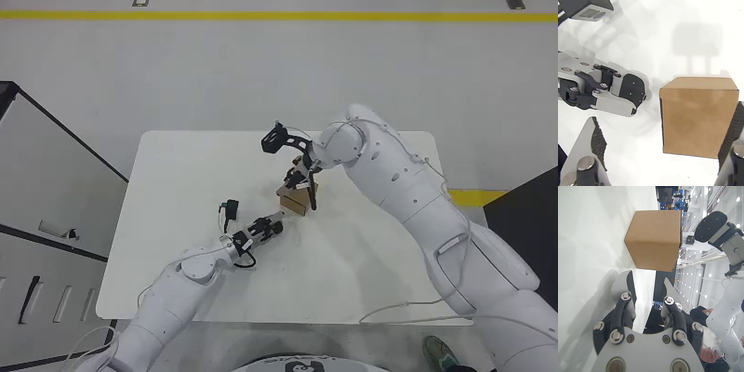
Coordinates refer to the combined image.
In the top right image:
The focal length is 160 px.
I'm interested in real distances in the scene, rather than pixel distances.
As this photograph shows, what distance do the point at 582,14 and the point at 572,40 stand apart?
0.356ft

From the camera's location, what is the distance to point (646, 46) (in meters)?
0.26

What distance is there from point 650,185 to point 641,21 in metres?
0.31

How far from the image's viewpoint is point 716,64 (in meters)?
0.23

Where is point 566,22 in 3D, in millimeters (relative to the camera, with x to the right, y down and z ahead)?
(-141, -118, 301)

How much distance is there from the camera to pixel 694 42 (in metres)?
0.23

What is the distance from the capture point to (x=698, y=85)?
0.18m

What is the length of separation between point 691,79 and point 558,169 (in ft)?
2.50

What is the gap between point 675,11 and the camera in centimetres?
23.2

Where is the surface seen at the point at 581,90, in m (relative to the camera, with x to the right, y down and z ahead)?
(-0.085, -0.002, 0.210)

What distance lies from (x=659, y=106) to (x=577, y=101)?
0.398 ft

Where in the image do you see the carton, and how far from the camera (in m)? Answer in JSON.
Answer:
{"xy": [698, 116], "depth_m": 0.168}

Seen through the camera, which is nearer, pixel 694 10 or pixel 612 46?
pixel 694 10

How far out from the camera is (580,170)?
0.260 feet

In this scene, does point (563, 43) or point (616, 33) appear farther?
point (563, 43)

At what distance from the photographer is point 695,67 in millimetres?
238

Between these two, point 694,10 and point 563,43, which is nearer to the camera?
point 694,10

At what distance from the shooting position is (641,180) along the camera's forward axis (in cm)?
32.8
